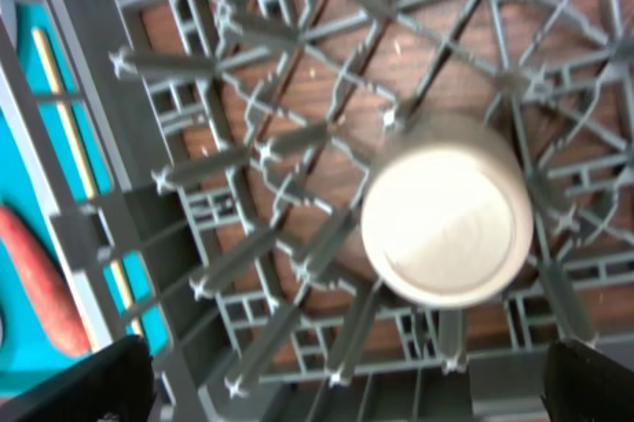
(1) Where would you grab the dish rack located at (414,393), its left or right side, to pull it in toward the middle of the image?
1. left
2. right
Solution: 1
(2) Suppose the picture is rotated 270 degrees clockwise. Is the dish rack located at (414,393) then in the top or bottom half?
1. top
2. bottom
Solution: 1
